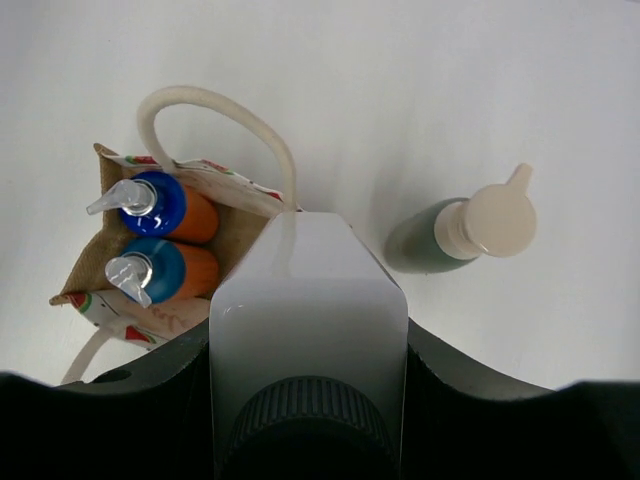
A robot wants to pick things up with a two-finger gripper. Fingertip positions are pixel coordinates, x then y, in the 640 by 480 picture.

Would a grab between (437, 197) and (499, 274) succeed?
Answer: Yes

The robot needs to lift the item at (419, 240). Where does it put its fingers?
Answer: [[455, 184], [496, 273]]

